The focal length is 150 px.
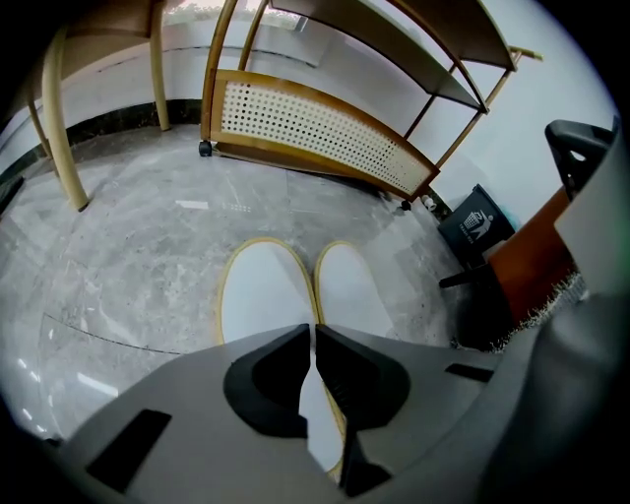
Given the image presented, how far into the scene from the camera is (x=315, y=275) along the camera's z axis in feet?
0.68

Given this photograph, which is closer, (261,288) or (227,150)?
(261,288)

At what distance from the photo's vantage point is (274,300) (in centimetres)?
16.2

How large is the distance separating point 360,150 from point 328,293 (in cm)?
34.1

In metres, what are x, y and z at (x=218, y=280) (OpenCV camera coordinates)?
(-0.112, 0.033, 0.157)

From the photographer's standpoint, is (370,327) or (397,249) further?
(397,249)

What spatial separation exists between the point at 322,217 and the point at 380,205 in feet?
0.85

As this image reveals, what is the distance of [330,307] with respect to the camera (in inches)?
7.38

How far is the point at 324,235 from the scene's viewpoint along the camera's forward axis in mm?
262

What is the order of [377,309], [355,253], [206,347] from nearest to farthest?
[206,347]
[377,309]
[355,253]

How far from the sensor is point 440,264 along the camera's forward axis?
1.322ft

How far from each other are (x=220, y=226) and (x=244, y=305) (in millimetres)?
122

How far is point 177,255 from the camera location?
5.89 inches

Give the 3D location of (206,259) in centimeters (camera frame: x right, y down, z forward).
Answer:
(-13.5, 0.9, 16.4)

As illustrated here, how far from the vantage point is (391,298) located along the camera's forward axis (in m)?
0.24

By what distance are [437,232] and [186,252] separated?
0.86m

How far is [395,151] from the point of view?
0.31 meters

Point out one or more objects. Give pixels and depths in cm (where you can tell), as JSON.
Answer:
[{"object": "grey stone floor", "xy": [129, 257]}, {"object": "wooden rack", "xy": [324, 133], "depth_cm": 27.2}, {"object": "curved wooden leg", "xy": [61, 129]}, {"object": "dark bin", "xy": [475, 225]}]
